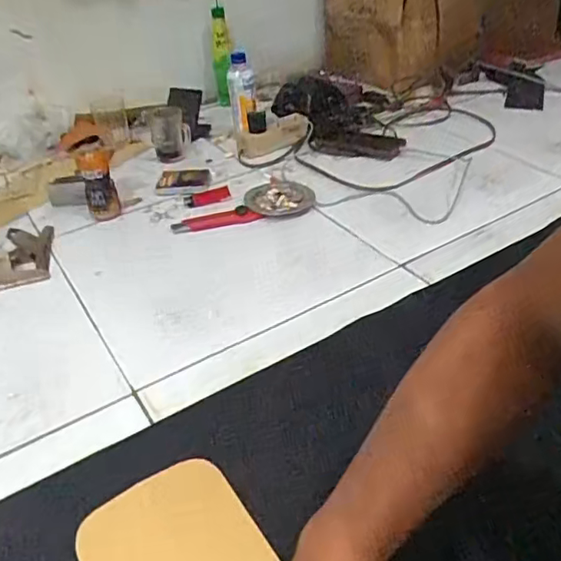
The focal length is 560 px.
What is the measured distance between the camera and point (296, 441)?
1.929 feet

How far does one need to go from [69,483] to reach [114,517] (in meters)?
0.072

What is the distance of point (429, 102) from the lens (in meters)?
1.244

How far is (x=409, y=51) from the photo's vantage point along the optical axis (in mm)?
1241

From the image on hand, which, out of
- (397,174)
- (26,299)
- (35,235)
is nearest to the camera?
(26,299)

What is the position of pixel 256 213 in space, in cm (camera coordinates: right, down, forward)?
(-3.9, -10.9, 91.4)

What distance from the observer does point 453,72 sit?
1302 millimetres

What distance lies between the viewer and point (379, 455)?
38.3 centimetres

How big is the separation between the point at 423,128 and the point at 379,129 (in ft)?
0.310

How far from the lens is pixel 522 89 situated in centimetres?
127.3

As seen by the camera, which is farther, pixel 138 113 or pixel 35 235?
pixel 138 113

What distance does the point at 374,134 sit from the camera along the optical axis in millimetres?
1134

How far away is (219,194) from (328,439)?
1.779ft

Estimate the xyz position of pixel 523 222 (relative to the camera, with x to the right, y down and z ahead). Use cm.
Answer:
(36.9, -8.8, 85.2)

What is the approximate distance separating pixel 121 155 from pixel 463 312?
930 millimetres

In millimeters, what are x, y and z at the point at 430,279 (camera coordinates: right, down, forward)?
(205, -2, 766)

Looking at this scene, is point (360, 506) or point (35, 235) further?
point (35, 235)

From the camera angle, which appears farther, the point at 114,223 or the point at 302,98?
the point at 302,98

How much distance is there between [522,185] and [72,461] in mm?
825

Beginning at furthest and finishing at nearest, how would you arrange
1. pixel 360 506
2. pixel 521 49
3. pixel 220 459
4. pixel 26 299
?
pixel 521 49 → pixel 26 299 → pixel 220 459 → pixel 360 506

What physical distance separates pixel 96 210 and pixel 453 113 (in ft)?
2.558

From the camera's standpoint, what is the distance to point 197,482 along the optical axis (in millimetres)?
526

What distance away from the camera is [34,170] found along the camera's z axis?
1.199 metres
